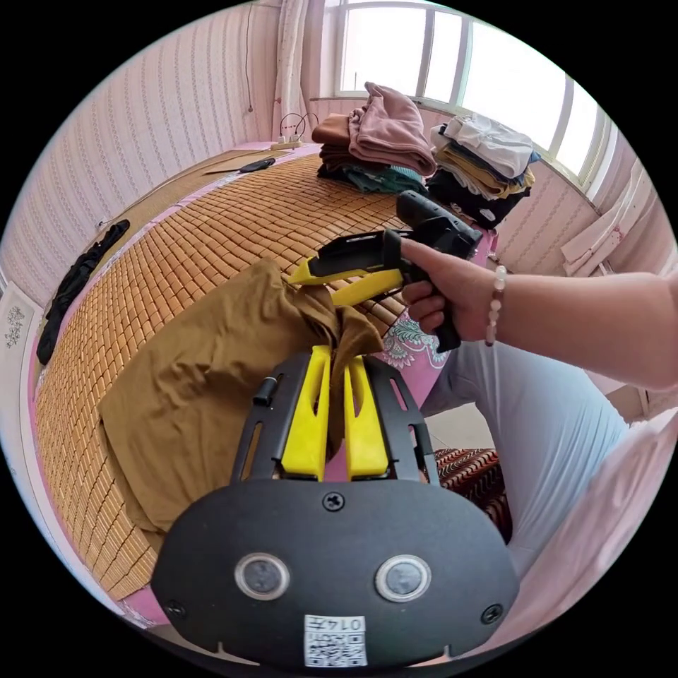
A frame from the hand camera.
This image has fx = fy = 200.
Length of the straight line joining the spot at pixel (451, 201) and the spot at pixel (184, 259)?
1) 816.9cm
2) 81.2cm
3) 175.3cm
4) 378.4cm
2
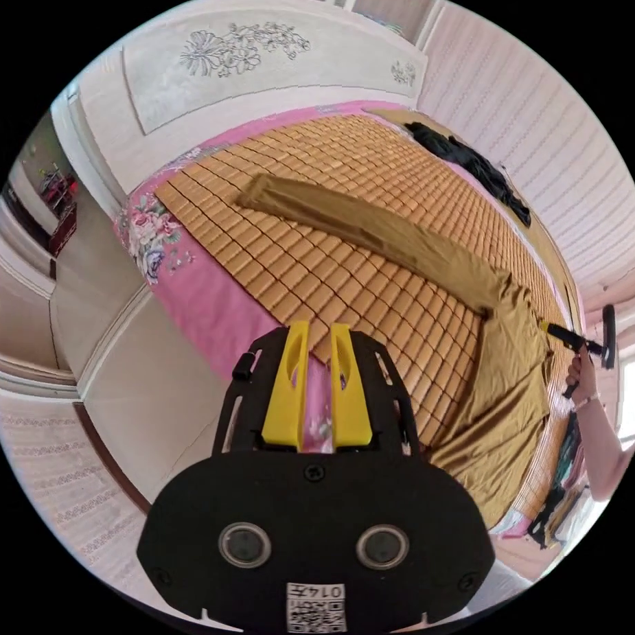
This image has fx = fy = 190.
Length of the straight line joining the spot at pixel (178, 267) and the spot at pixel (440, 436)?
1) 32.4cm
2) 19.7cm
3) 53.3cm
3
